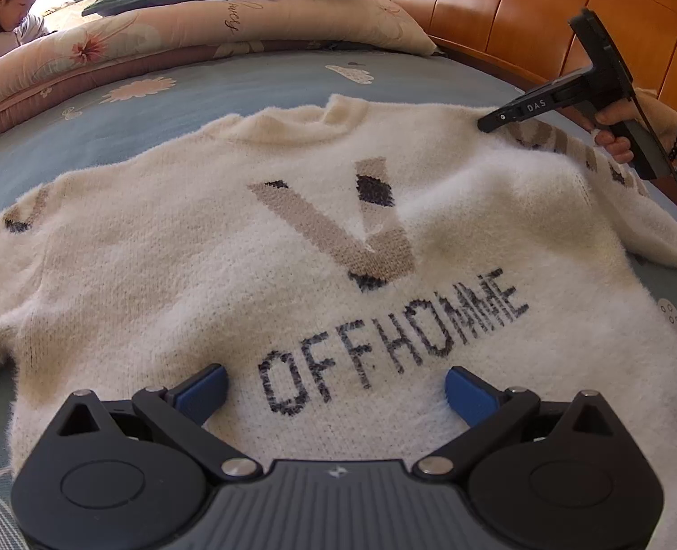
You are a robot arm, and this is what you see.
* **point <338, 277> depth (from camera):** 17.6 cm
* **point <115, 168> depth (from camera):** 23.8 cm
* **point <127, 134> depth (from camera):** 31.4 cm
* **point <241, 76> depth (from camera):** 48.5 cm
